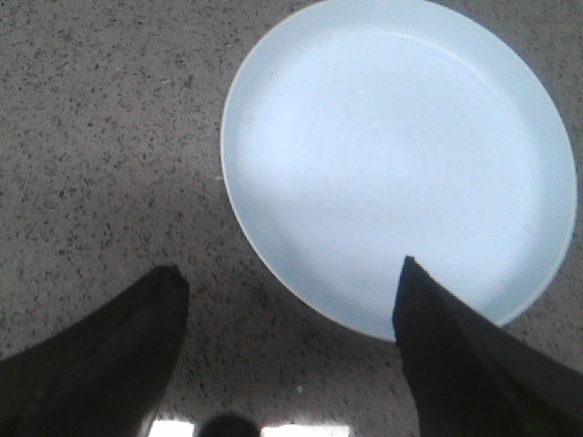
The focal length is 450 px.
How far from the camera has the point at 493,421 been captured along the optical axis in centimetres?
7.2

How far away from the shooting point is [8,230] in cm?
21.6

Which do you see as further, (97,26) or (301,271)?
(97,26)

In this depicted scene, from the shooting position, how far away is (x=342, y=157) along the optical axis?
0.249m

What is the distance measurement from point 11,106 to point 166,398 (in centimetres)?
16.8

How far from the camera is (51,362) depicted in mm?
71

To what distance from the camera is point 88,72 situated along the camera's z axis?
0.246 metres

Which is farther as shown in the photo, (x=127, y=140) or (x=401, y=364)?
(x=127, y=140)

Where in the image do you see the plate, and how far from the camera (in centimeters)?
[401,155], 25.3 centimeters

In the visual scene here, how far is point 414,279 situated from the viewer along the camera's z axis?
0.106m

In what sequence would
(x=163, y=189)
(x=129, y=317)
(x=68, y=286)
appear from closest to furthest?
1. (x=129, y=317)
2. (x=68, y=286)
3. (x=163, y=189)

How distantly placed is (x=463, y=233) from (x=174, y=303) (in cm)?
18.4

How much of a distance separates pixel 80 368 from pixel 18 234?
0.174 m

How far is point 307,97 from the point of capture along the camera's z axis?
255 mm

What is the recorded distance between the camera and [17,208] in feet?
0.720

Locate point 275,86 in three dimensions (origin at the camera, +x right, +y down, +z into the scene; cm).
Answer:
(-0.9, -6.2, 25.0)

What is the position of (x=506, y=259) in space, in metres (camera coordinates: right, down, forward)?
(0.115, 0.033, 0.242)

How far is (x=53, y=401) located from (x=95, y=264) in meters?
0.162
